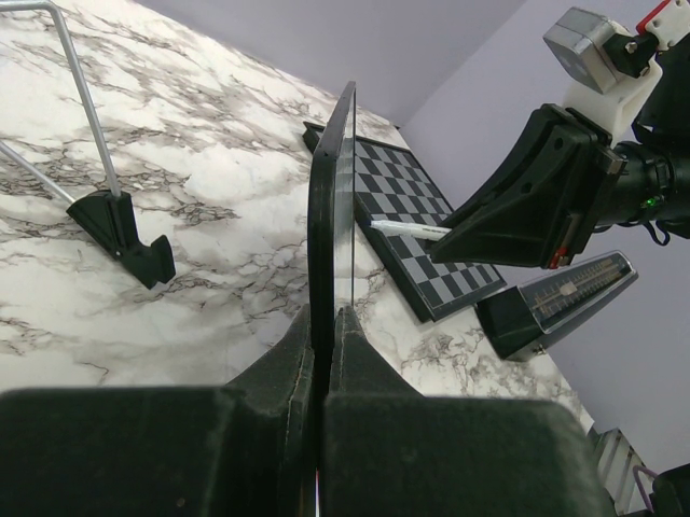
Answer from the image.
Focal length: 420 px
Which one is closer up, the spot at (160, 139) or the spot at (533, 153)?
the spot at (533, 153)
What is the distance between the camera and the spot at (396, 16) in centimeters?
approx. 71 centimeters
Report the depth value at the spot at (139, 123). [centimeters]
approx. 38 centimeters
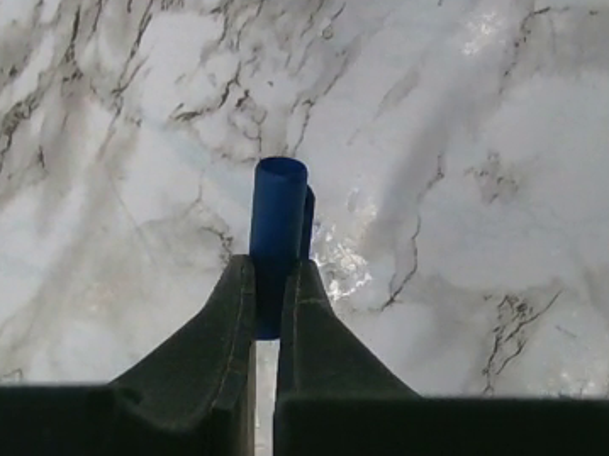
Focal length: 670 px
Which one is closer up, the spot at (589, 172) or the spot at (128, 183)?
the spot at (589, 172)
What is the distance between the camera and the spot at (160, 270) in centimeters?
approx. 24 centimeters
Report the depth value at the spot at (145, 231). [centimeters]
approx. 24 centimeters
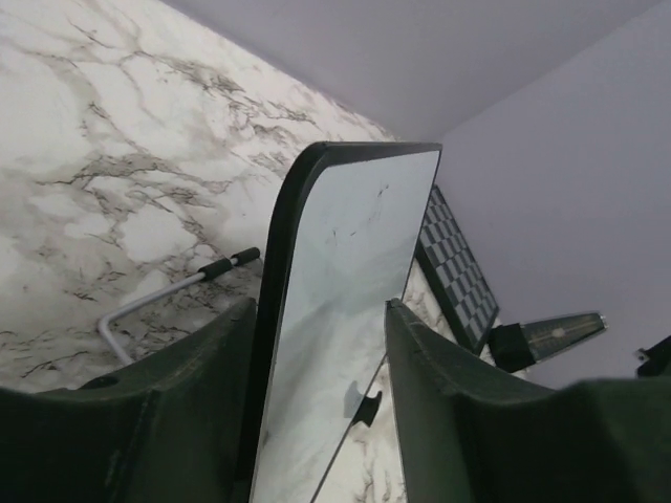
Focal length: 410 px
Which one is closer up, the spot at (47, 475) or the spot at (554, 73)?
the spot at (47, 475)
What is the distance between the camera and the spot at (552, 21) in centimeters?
approx. 74 centimeters
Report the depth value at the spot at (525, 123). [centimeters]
approx. 96 centimeters
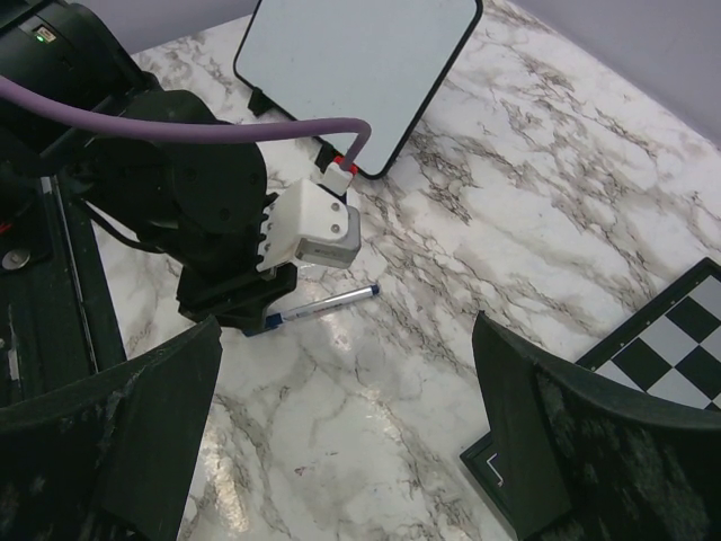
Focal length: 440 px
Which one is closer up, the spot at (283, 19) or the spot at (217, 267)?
the spot at (217, 267)
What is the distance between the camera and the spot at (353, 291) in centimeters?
approx. 45 centimeters
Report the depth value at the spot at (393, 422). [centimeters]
approx. 38 centimeters
